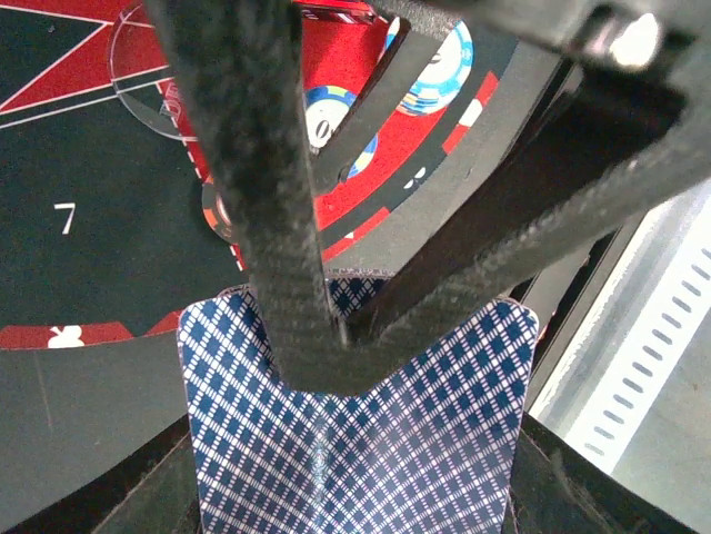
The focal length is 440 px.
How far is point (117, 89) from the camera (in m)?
0.18
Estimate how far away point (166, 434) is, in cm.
7.2
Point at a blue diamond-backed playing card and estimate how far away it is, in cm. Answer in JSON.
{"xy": [408, 456], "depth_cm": 8.2}
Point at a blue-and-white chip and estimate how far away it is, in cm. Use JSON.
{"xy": [329, 102], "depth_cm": 19.0}
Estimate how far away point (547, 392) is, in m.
0.24
